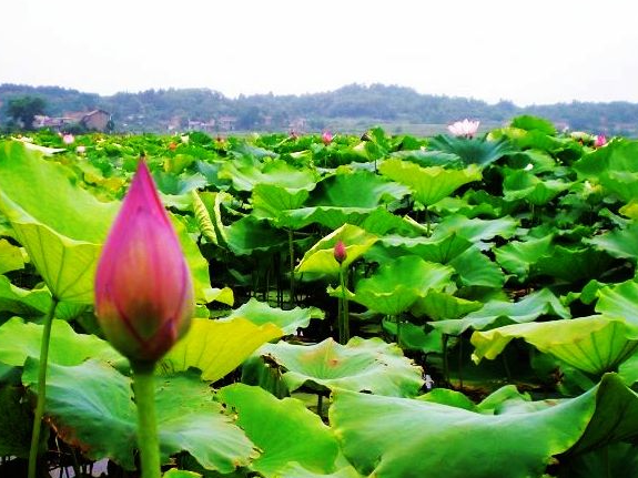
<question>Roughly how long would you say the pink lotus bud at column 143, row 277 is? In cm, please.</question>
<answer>~13.5 centimeters</answer>
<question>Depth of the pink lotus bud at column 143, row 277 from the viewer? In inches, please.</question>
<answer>~26.9 inches</answer>
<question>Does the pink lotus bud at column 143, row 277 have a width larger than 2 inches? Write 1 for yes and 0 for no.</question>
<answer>1</answer>
